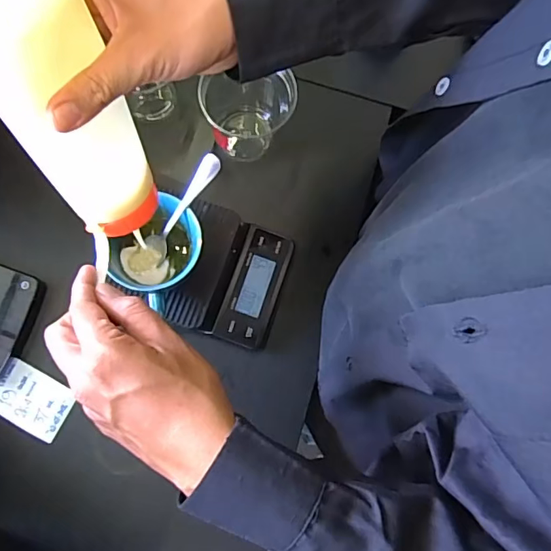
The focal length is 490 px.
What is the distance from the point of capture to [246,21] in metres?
0.280

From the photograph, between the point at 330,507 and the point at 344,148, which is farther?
the point at 344,148

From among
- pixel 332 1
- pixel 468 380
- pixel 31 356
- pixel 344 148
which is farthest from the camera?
pixel 344 148

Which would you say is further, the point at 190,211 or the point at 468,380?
the point at 190,211

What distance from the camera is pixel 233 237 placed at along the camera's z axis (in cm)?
50.9

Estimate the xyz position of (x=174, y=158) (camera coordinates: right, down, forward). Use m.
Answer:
(-0.121, -0.139, 0.577)

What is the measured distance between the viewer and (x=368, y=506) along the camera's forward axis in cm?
27.5

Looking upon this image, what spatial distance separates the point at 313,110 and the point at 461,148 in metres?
0.292

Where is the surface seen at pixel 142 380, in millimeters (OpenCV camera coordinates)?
(-75, 60, 269)

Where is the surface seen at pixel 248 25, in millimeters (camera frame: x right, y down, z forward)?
(-16, -142, 282)

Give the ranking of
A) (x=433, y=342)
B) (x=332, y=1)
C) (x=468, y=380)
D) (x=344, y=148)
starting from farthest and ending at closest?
1. (x=344, y=148)
2. (x=332, y=1)
3. (x=433, y=342)
4. (x=468, y=380)

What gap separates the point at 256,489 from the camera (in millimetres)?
262

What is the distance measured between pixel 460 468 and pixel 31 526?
42.3 cm

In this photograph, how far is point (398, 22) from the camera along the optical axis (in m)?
0.314

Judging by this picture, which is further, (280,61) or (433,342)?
(280,61)

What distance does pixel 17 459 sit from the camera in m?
0.490

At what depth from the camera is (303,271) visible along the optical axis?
53.2 cm

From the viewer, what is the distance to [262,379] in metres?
0.506

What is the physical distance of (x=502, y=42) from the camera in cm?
30.3

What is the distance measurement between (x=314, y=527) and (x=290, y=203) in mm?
359

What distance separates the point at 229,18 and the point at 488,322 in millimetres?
210

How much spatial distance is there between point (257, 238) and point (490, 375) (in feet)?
1.120

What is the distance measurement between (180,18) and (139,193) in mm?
120
